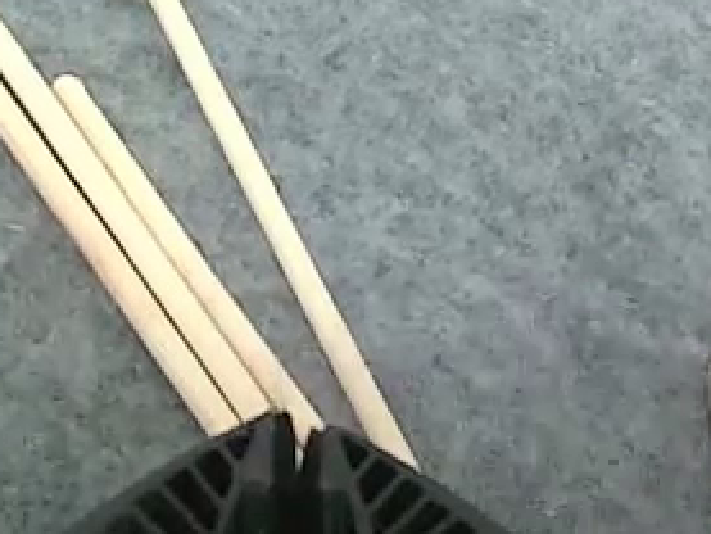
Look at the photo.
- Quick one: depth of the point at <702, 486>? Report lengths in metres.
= 0.234
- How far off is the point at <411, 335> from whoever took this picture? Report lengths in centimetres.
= 22.4
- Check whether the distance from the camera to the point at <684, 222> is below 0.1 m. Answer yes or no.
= No
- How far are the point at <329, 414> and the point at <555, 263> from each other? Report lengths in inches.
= 2.7
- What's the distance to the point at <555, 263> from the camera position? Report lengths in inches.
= 9.8
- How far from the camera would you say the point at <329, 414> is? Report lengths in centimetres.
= 20.7
